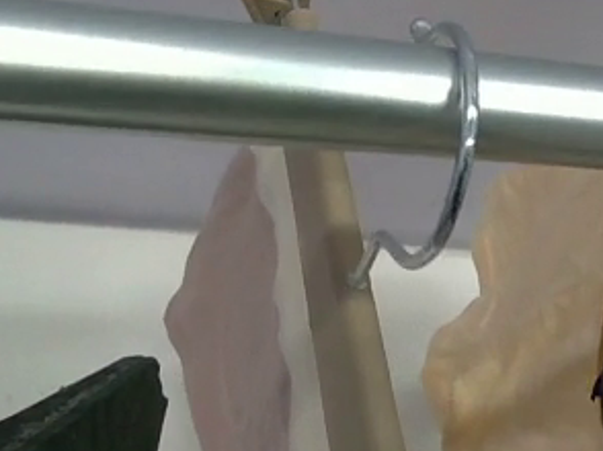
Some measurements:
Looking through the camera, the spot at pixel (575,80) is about 15cm away.
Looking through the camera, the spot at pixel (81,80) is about 13cm away.
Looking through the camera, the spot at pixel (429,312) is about 64cm away.
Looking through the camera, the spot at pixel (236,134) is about 14cm away.
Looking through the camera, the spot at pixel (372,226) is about 65cm away.
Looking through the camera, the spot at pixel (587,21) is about 46cm away.
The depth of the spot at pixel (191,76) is 13cm.
